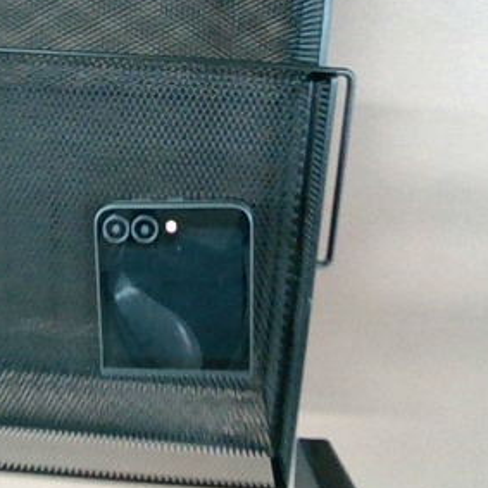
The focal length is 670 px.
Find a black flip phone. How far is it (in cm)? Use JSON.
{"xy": [173, 288], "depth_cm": 30.5}
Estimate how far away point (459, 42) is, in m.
0.405
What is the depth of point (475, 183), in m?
0.425
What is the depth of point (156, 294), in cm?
30.6
